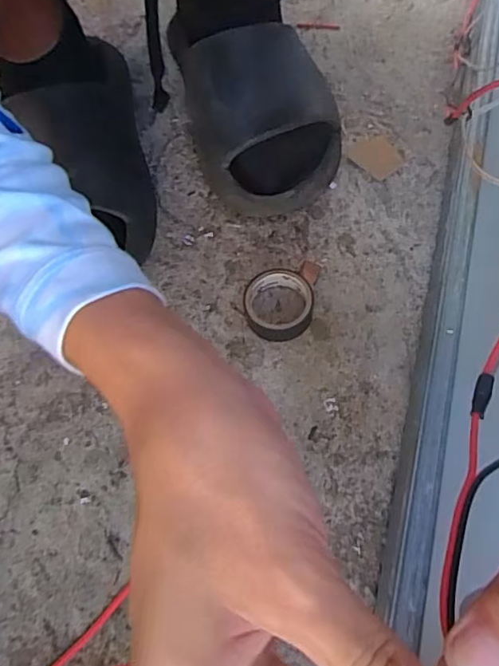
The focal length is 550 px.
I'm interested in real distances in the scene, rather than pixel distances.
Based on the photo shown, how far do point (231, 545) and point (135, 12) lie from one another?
0.581m

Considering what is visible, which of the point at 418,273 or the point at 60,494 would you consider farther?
the point at 418,273

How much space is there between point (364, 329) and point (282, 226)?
113 mm

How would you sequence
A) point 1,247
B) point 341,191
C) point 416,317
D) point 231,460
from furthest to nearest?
point 341,191 → point 416,317 → point 1,247 → point 231,460

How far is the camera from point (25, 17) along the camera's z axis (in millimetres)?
323

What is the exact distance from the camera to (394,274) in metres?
0.417

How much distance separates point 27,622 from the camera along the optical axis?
1.093 feet

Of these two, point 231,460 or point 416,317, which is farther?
point 416,317

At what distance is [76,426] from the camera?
0.380 meters

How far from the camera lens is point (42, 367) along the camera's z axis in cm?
40.0

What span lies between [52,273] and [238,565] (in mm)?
112

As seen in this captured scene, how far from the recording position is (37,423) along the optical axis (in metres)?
0.383

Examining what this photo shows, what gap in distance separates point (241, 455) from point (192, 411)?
0.059 ft

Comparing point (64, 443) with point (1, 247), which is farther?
point (64, 443)

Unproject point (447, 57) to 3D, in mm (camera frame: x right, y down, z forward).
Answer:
(197, -274, 519)

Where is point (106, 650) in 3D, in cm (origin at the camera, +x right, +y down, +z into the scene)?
(-8.1, 18.1, 32.6)

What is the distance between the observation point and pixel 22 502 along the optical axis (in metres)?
0.361

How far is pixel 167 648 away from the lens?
0.134 metres

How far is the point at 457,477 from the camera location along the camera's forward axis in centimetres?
33.1

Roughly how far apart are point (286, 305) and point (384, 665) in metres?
0.296

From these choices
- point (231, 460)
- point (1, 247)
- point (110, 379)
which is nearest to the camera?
point (231, 460)

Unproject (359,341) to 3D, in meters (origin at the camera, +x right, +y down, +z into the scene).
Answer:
(0.081, 0.006, 0.395)

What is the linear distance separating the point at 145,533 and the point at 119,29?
1.821ft
